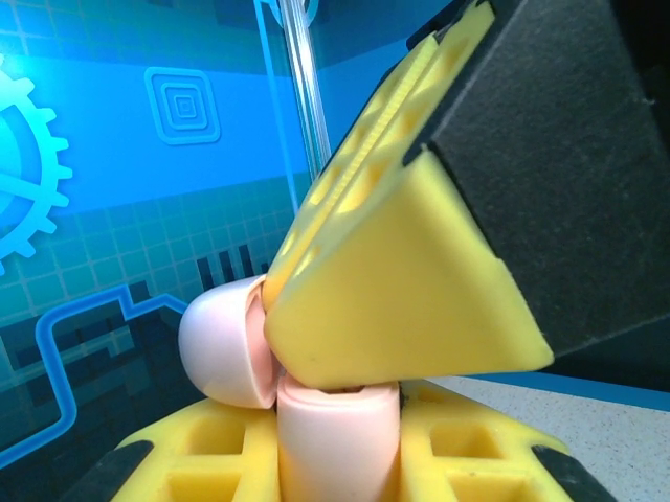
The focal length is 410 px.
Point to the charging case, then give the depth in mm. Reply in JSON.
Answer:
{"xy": [337, 429], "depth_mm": 65}

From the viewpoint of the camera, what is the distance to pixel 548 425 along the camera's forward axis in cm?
56.3

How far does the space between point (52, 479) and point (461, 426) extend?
60.5 cm

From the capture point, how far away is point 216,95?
68.6 centimetres

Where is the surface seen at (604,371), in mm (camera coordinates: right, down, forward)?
(431, 194, 645)

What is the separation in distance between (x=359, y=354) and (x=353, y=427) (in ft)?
0.04

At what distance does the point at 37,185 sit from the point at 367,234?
1.873ft

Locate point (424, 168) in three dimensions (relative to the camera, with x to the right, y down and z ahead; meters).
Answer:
(0.010, -0.009, 0.047)

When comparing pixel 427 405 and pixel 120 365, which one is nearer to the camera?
pixel 427 405

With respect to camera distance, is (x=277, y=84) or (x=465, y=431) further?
(x=277, y=84)

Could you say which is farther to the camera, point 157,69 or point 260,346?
point 157,69

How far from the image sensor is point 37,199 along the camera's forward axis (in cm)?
48.5

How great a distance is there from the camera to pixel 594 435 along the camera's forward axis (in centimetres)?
52.9

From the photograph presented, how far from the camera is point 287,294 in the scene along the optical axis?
0.209 ft

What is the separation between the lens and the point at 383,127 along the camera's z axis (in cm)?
8.2

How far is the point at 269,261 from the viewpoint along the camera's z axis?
0.77 meters

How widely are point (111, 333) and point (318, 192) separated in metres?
0.56

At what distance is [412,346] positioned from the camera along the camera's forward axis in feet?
0.19
